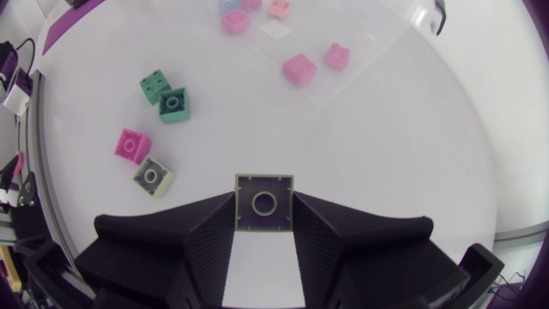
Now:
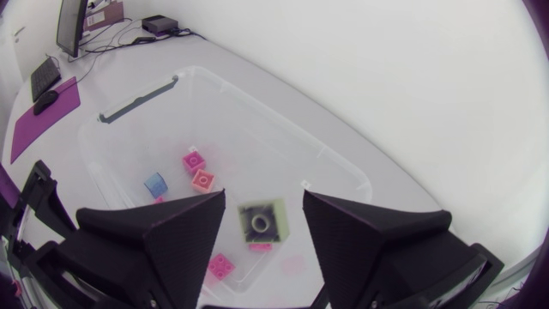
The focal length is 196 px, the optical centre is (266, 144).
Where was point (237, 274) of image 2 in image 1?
[314, 84]
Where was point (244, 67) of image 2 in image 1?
out of view
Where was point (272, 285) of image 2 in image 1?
[350, 105]
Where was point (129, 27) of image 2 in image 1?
out of view
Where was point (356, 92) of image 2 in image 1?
out of view
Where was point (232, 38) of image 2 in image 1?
out of view
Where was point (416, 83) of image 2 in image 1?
out of view
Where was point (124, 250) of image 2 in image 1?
on the gripper
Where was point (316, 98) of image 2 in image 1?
out of view
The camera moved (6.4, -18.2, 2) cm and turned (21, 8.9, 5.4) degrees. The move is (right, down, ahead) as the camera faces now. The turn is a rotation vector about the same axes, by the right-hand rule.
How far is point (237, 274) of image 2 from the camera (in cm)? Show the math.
Same point in image 1: (314, 84)
Lens distortion: too large to triangulate
Depth ≈ 24.2 cm
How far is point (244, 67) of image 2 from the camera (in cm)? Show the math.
Same point in image 1: out of view, so can't triangulate
Depth ≈ 62.1 cm
